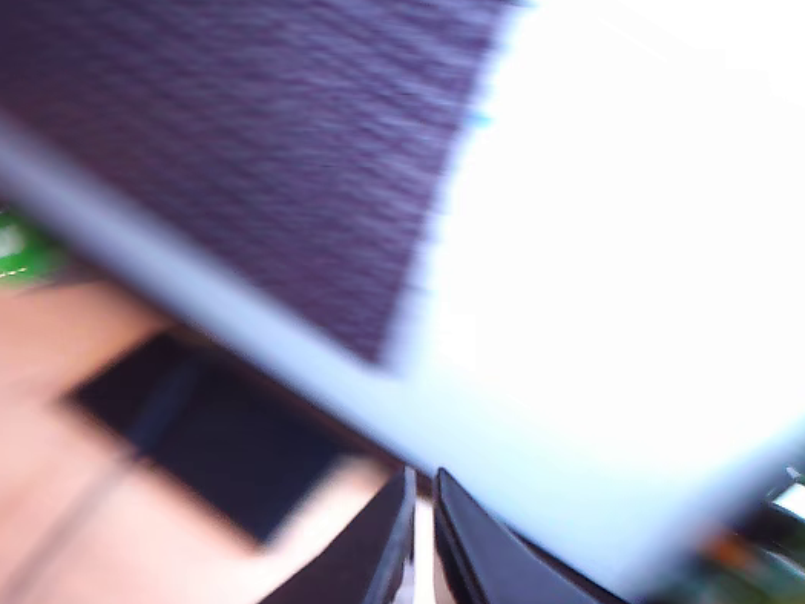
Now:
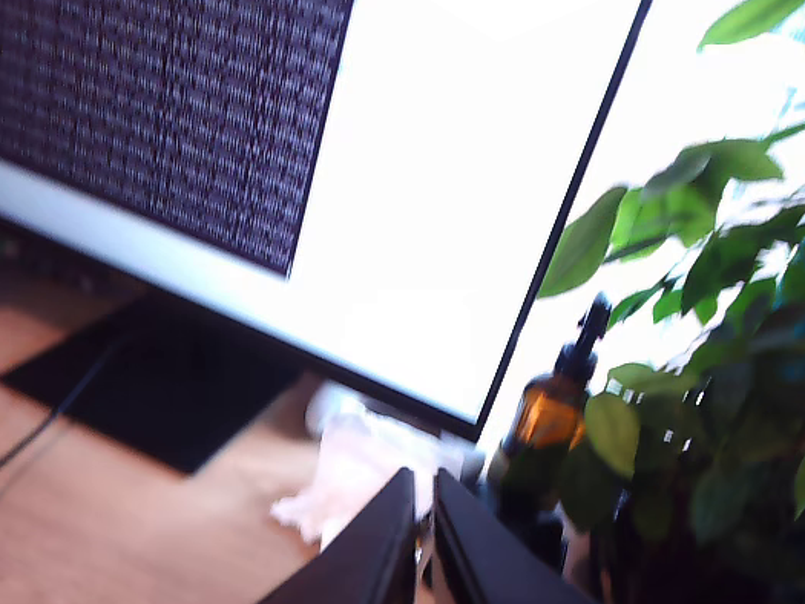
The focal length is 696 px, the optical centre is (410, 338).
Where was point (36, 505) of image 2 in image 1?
[94, 592]
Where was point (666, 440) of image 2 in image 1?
out of view
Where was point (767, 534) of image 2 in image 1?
out of view
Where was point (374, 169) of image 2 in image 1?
[523, 276]
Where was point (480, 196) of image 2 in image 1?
[689, 350]
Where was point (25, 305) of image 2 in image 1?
[100, 284]
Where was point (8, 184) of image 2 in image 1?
[51, 190]
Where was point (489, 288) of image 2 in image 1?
[679, 467]
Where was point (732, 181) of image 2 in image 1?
out of view
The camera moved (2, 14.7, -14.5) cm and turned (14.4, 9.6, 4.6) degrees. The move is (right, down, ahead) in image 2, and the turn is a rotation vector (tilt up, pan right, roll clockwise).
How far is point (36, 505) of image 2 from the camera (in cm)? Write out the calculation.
In image 1: (94, 592)
Lens distortion: small
Corrected for the turn = (94, 592) rotated by (-14.4, -9.6, -4.6) degrees = (-89, 897)
Disparity in y = 897 - 505 = 392 px
Pixels from centre = 897 - 338 = 559 px
Depth = (focal length * move down - pixels from centre * move ahead) / disparity = (696 * 14.7 - 559 * (-14.5)) / 392 = (10231.2 - (-8105.5)) / 392 = 18336.7 / 392 = 46.8 cm
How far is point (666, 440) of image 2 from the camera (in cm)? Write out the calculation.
In image 1: out of view, so can't triangulate
Depth by eye ~ 40.6 cm
